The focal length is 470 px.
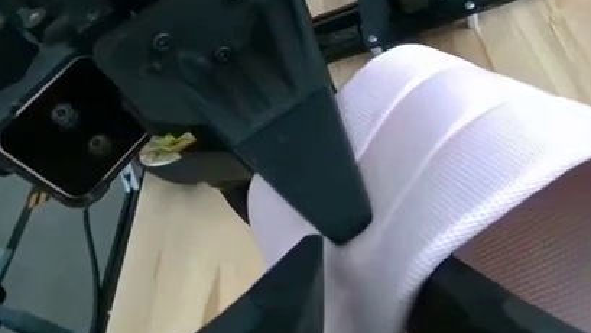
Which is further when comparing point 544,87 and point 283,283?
point 544,87

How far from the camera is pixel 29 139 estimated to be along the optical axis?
15.9 centimetres

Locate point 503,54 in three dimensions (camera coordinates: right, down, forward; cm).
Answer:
(20.6, -11.1, 45.5)

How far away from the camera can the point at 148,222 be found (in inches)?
20.84

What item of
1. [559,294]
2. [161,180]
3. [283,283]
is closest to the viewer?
[283,283]

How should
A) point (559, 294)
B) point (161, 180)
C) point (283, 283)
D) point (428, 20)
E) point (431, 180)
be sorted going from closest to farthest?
point (283, 283) < point (431, 180) < point (559, 294) < point (428, 20) < point (161, 180)

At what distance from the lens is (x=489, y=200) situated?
0.302 ft

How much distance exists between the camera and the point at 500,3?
1.622ft

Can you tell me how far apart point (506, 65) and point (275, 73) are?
1.245 ft

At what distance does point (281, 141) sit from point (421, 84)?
1.65 inches

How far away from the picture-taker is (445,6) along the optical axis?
19.31 inches

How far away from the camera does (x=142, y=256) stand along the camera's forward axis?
0.502m

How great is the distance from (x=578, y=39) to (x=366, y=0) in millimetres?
236

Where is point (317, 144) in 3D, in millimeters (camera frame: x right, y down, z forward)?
(6, -6, 128)

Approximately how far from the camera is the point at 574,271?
0.439ft

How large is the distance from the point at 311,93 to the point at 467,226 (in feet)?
0.198

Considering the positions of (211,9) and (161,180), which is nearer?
(211,9)

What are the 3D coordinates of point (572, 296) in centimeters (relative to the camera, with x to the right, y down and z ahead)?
(8.3, 3.8, 13.4)

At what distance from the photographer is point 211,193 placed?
51.4 cm

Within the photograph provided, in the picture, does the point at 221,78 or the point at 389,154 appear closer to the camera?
the point at 389,154

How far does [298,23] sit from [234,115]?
0.109 ft

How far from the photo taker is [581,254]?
132 mm

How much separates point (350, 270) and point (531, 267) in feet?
0.205
